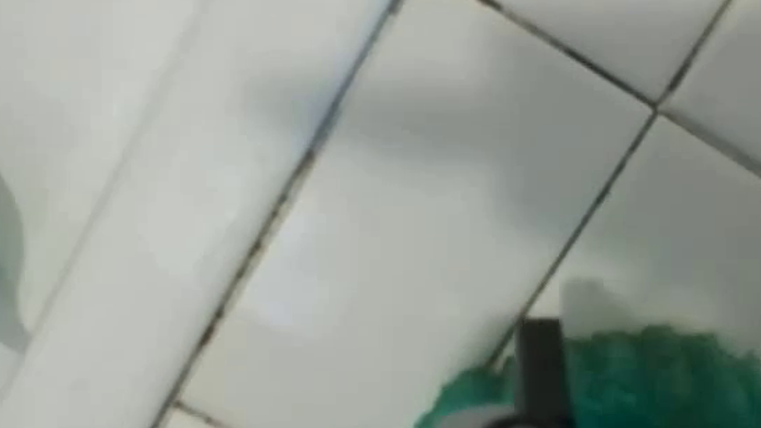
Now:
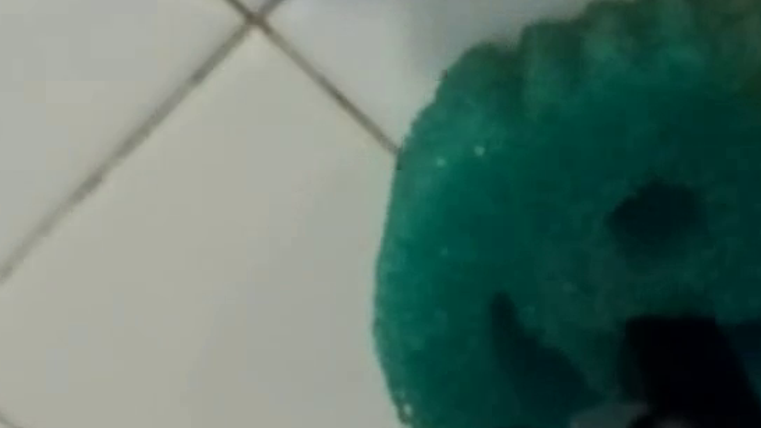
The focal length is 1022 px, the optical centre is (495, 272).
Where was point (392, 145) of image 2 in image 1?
out of view
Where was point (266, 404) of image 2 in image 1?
out of view
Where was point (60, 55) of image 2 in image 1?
out of view
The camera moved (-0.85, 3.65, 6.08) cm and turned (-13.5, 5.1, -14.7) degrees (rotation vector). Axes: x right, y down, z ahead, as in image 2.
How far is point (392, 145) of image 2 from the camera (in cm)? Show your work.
Match in image 1: out of view, so can't triangulate
Depth by eye ≈ 19.1 cm
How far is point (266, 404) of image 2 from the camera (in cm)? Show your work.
Match in image 1: out of view, so can't triangulate
Depth by eye ≈ 22.1 cm
